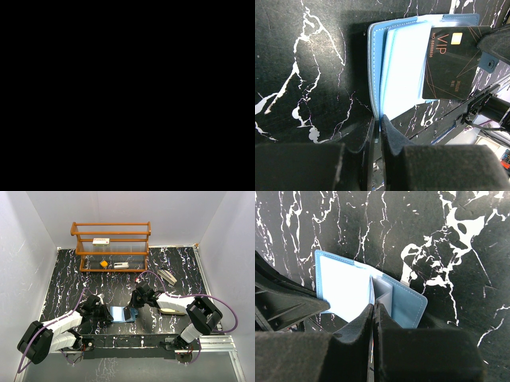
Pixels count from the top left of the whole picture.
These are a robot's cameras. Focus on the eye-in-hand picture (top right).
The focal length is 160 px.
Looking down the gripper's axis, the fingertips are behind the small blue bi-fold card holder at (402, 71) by 20 millimetres.
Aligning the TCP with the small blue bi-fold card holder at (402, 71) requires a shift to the right.
